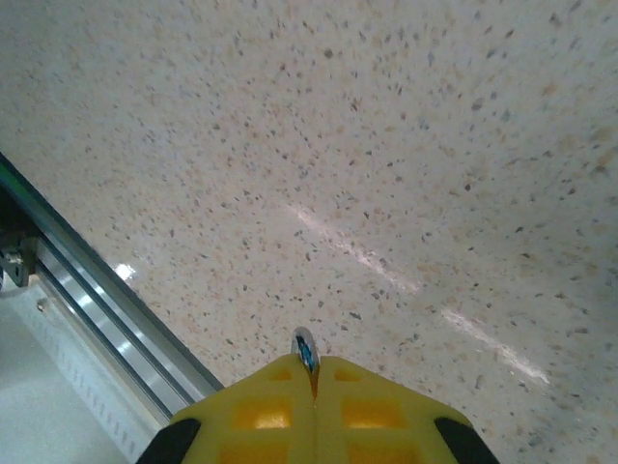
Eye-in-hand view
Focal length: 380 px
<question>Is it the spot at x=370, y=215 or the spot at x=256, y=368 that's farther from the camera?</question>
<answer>spot at x=256, y=368</answer>
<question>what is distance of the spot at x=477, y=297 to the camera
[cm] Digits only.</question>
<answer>13.8</answer>
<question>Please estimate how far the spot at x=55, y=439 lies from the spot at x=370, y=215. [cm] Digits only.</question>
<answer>42.8</answer>
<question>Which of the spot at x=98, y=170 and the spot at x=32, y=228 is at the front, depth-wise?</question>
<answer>spot at x=98, y=170</answer>
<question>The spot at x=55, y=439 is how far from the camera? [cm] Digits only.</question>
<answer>38.6</answer>
